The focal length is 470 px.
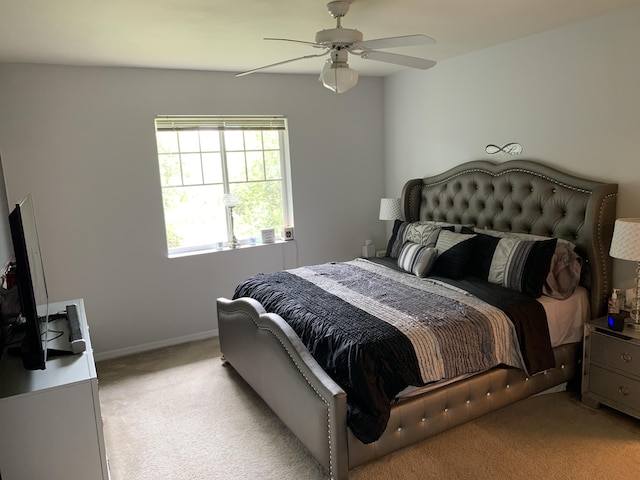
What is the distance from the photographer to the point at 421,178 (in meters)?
4.50

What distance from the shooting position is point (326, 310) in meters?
2.75

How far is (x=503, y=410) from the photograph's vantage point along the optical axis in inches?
112

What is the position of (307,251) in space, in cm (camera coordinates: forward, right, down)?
(470, -13, 12)

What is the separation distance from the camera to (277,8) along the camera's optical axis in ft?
7.84

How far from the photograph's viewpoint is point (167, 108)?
154 inches

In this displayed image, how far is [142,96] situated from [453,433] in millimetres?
3371

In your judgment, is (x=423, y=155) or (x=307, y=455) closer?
(x=307, y=455)

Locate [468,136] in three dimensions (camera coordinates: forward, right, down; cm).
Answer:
(394, 126, -88)

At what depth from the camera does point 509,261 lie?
3.05 meters

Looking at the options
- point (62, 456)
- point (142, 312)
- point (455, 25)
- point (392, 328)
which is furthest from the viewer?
point (142, 312)

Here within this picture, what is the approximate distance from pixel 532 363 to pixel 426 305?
0.69m

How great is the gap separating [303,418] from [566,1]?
104 inches

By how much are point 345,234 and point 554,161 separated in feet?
7.15

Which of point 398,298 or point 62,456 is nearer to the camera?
point 62,456

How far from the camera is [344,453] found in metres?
2.24

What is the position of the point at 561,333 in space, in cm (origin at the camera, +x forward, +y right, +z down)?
(290, 151, 58)

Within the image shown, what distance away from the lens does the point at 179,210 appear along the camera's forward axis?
13.8ft

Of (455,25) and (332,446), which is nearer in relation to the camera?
(332,446)

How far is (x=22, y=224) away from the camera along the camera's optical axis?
1969 mm

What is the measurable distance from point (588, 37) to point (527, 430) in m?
2.45

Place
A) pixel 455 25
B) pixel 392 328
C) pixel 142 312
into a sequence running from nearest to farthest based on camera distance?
pixel 392 328 → pixel 455 25 → pixel 142 312

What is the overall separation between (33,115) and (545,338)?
3.85 m
